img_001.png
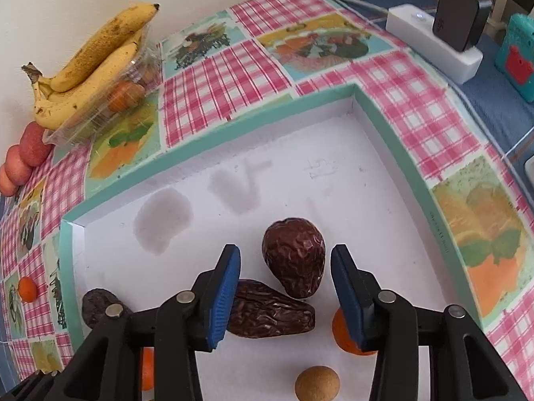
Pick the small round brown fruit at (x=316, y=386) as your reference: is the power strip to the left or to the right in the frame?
right
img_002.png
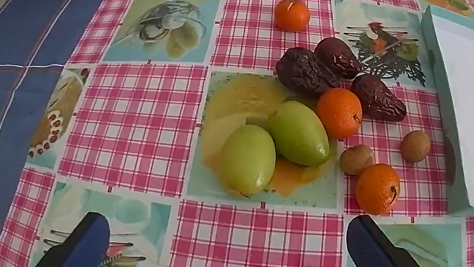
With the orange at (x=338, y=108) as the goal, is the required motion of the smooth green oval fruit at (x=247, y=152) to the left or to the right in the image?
right
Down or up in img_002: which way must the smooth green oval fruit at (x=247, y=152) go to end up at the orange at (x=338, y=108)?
up
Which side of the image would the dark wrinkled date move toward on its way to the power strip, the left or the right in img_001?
right
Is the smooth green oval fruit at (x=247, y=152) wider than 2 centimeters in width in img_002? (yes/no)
yes
